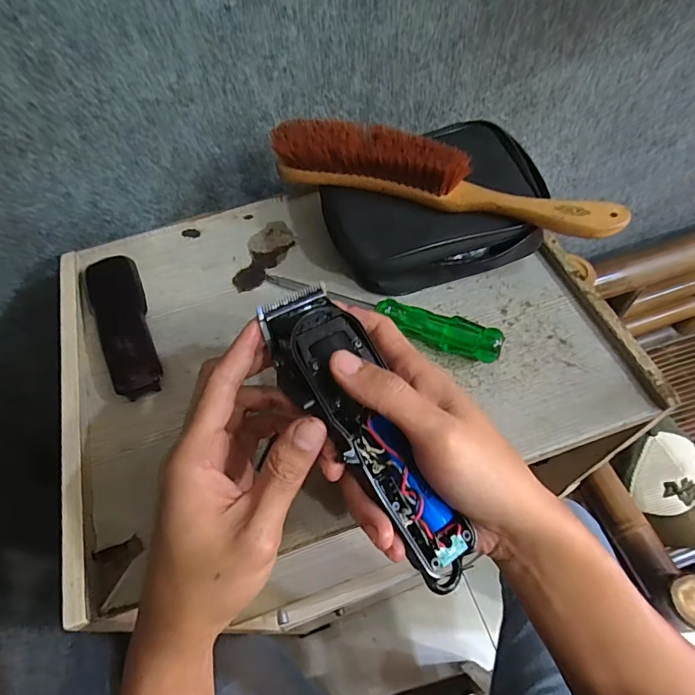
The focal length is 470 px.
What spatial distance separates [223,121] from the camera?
0.408 meters

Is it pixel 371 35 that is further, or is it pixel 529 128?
pixel 529 128

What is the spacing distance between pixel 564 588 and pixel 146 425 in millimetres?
285

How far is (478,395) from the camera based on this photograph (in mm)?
332

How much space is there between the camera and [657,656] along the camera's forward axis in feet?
0.864

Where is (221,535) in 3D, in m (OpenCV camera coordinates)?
(-0.061, 0.091, 0.227)

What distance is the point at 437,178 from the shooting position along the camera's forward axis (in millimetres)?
338

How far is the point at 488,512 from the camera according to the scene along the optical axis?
9.09 inches

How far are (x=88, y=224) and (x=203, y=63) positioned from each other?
0.604 ft

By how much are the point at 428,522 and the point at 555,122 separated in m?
0.488

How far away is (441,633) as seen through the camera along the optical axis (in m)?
0.989

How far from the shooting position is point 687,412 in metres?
0.886

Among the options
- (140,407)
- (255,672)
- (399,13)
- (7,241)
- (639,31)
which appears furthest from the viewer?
(255,672)

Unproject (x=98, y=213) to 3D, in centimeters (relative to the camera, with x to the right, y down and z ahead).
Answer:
(-23.0, -12.4, 43.5)

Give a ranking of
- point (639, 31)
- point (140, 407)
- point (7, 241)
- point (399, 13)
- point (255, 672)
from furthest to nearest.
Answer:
point (255, 672)
point (639, 31)
point (7, 241)
point (399, 13)
point (140, 407)

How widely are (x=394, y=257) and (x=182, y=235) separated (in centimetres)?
20.4

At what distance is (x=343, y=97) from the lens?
42.6cm

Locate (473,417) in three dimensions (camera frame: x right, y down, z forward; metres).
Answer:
(0.065, 0.036, 0.243)

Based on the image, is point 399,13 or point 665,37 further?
point 665,37

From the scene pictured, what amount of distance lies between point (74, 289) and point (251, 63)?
234 mm

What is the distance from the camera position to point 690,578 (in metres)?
0.631

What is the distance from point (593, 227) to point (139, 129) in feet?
1.190

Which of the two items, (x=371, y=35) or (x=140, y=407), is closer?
(x=140, y=407)
